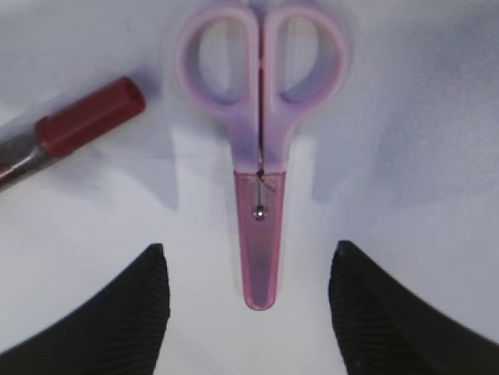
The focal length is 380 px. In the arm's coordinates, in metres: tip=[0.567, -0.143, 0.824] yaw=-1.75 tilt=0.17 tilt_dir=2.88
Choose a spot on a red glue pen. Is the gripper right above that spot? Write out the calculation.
Red glue pen: at (79, 129)
Spot straight below the gripper: (247, 203)
Error right in the picture: about -0.052 m
Error up in the picture: about 0.033 m
Picture right, in the arm's axes = (cos(yaw), sin(yaw)) = (cos(-1.75), sin(-1.75)) = (-0.178, -0.984)
Picture up, in the arm's axes = (-sin(yaw), cos(yaw)) = (0.984, -0.178)
Move = error right * picture right + error up * picture up = -0.052 * (-0.178, -0.984) + 0.033 * (0.984, -0.178) = (0.042, 0.045) m
Goal = tip + move = (0.567, -0.143) + (0.042, 0.045) = (0.609, -0.098) m
Distance to move = sqrt(0.042^2 + 0.045^2) = 0.062 m
Lined up (within 0.02 m)? 0.062 >= 0.02, so no
